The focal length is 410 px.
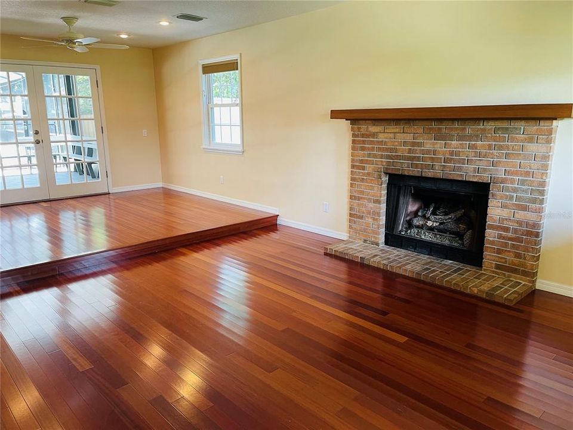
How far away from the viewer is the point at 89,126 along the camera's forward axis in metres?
6.92

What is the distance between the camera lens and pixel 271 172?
18.3ft

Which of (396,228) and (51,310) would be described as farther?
(396,228)

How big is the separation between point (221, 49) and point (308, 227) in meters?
2.93

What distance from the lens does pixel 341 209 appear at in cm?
478

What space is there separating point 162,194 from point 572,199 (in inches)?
229

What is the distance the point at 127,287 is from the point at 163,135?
15.6 feet

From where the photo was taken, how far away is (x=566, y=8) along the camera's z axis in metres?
2.99

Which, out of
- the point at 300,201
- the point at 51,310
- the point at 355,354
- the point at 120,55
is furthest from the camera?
the point at 120,55

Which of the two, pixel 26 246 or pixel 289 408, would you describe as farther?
pixel 26 246

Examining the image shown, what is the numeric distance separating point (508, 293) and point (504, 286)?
14 cm

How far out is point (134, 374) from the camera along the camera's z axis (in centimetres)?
225

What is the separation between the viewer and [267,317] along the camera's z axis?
2.93 m

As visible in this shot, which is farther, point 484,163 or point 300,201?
point 300,201

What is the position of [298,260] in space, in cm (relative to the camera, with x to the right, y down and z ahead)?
(12, 46, 413)

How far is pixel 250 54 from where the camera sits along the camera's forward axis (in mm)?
5496

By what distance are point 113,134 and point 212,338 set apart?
5668 millimetres

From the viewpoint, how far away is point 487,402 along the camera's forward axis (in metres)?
2.05

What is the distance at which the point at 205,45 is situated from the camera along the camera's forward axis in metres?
6.23

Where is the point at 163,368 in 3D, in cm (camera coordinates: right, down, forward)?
(-69, 87, 230)

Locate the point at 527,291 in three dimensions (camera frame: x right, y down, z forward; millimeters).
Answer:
(1940, 618, 3293)

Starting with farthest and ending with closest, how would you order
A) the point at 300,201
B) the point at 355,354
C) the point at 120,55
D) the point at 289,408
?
the point at 120,55, the point at 300,201, the point at 355,354, the point at 289,408

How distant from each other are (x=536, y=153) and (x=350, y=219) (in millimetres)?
1968
